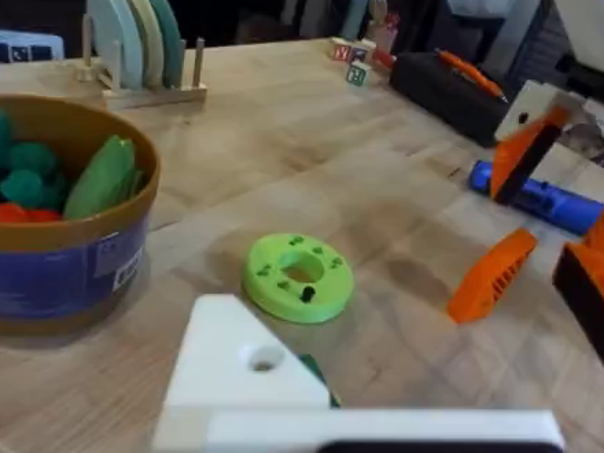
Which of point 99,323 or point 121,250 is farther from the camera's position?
point 99,323

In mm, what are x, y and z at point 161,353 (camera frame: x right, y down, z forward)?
(-91, 83, 330)

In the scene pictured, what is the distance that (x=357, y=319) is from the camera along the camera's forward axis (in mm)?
401

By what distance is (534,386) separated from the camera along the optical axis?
1.283 ft

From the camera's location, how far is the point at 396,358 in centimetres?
37.7

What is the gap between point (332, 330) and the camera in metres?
0.39

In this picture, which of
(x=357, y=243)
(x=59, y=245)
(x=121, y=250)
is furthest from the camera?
(x=357, y=243)

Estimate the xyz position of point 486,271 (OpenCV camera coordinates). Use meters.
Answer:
(0.154, 0.037, 0.408)

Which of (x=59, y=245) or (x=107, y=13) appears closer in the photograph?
(x=59, y=245)

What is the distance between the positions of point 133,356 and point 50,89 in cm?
37.9

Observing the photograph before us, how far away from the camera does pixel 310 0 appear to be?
120.40 inches

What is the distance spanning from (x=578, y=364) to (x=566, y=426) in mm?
81

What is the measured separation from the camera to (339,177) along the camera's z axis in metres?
0.58

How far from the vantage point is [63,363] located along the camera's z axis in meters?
0.31

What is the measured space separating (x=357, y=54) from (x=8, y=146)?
2.391 ft

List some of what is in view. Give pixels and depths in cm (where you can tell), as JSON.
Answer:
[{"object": "bare white holder", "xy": [238, 394]}, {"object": "green disc", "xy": [298, 275], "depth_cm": 42.4}, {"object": "blue screwdriver", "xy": [552, 203], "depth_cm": 61.3}, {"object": "bucket", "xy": [24, 275], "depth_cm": 27.1}]

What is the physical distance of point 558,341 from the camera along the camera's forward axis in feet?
1.46

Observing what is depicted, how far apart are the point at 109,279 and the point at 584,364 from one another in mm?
393
